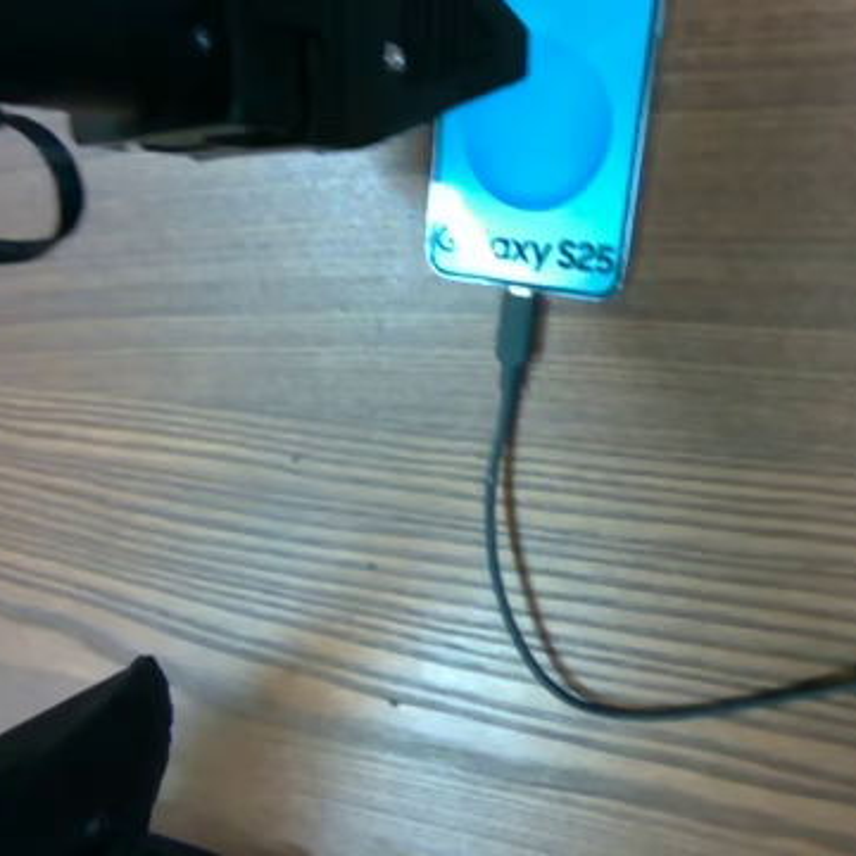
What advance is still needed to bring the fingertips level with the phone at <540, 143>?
around 18.8 cm

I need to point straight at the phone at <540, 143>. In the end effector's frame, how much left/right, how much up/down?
left by 0.1 cm; up by 5.1 cm

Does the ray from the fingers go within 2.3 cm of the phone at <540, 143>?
no

